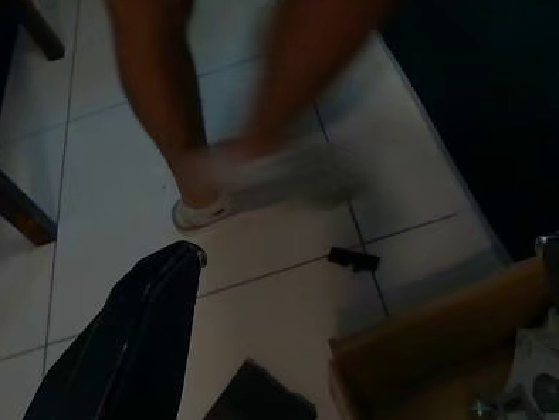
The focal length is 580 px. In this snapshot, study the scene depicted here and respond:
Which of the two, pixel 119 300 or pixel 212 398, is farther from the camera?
pixel 212 398

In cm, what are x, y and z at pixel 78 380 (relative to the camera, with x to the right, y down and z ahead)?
(-2.5, 2.1, 7.5)

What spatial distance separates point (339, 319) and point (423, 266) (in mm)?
149

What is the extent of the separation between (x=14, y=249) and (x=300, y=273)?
54.8 cm

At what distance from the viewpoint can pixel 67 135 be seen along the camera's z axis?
1.24 meters

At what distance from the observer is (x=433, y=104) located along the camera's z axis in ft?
3.33

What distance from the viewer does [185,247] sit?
0.11m

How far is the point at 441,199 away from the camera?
2.999ft

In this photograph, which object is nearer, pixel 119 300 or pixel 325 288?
pixel 119 300

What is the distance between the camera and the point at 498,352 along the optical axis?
755 mm

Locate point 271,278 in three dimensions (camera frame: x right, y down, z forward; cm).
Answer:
(-1.1, 10.7, 92.5)

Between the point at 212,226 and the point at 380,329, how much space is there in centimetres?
43.2

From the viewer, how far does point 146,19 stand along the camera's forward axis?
72.5 centimetres

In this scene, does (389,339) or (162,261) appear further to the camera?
(389,339)

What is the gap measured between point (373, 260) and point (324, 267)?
7.8cm

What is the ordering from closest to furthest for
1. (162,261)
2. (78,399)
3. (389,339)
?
(78,399)
(162,261)
(389,339)

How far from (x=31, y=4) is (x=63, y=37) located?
0.433 feet

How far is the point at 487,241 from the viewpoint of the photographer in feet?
2.81

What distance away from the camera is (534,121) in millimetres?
938

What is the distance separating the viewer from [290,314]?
2.913 ft

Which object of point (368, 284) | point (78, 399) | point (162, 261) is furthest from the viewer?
point (368, 284)

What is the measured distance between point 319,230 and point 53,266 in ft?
1.57

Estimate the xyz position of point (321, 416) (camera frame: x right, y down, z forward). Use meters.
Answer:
(0.058, 0.278, 0.804)
